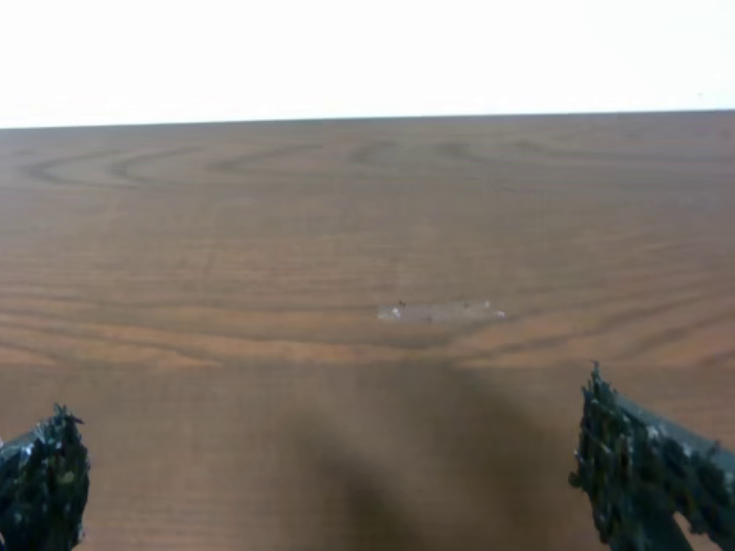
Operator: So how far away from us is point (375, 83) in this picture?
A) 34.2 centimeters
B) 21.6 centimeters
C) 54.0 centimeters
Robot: C
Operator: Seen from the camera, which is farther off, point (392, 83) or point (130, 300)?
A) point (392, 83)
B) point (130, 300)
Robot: A
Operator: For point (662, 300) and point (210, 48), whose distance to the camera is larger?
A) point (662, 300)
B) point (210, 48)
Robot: B
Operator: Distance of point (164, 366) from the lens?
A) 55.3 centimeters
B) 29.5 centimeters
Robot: B
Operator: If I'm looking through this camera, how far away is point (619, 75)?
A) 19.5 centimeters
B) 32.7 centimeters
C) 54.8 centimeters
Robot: C
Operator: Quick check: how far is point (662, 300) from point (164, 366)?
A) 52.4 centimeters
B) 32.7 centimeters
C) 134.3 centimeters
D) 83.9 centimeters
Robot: B
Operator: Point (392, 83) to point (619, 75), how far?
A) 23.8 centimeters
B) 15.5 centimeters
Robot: A
